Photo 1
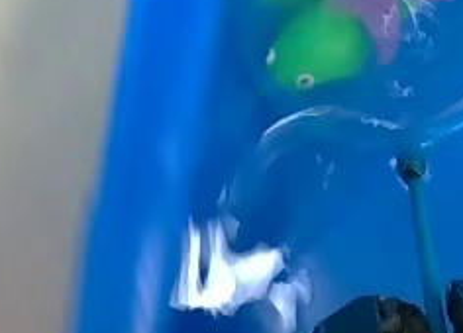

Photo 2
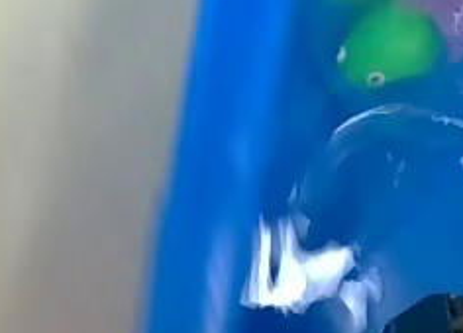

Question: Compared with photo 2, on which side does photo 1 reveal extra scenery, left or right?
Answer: right

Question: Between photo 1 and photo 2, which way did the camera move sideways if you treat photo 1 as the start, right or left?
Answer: left

